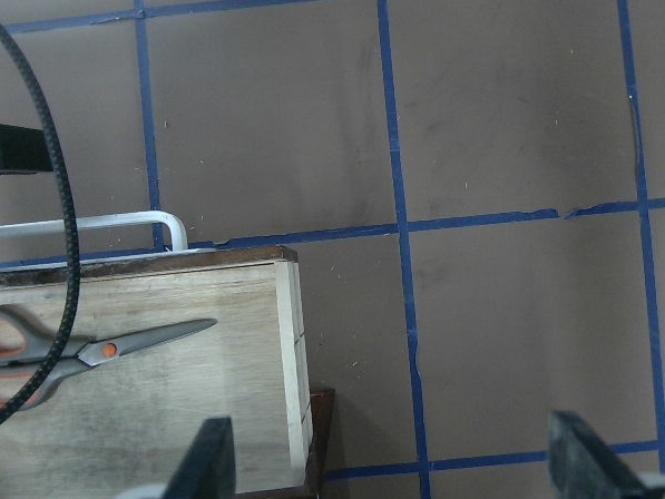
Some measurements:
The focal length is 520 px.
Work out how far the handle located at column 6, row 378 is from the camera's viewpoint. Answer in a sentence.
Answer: Looking through the camera, the handle located at column 6, row 378 is about 39.4cm away.
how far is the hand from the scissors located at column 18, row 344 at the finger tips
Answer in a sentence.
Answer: The Euclidean distance from the gripper fingertips to the scissors located at column 18, row 344 is 35.2cm.
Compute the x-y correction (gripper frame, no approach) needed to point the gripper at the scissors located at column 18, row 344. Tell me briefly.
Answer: It's 26.6cm left and 4.6cm down in the gripper's frame.
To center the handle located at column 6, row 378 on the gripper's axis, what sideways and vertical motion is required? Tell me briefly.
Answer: It's 27.6cm left and 7.2cm down.
